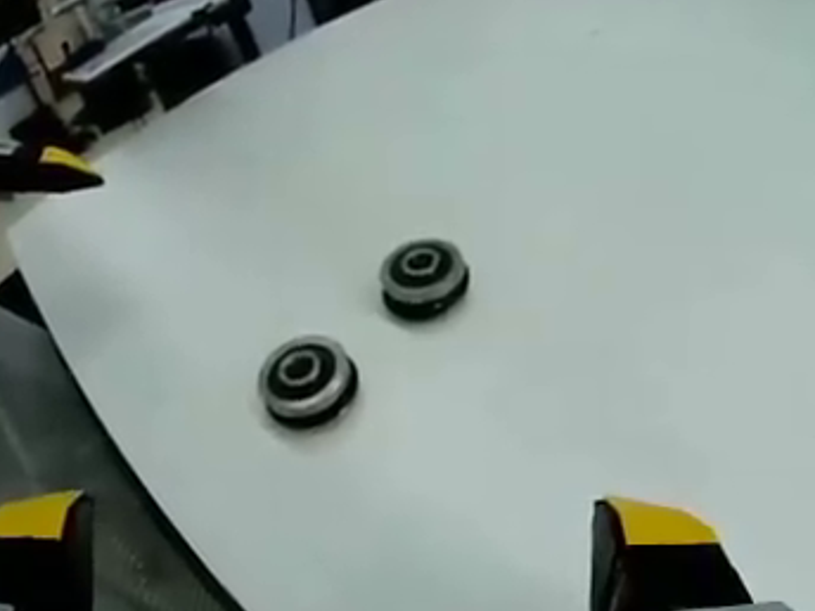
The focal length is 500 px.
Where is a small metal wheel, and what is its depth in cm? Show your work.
Location: (306, 382)
Edges: (267, 409), (348, 355)
Size in pixels = sqrt((348 - 267)^2 + (409 - 355)^2) = 97 px
Actual size: about 4.2 cm
Distance from the camera = focal length * actual size / size in pixels = 500 * 4.2 / 97 = 21.6 cm
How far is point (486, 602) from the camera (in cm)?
13.2
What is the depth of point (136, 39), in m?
0.707
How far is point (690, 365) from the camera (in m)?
0.171
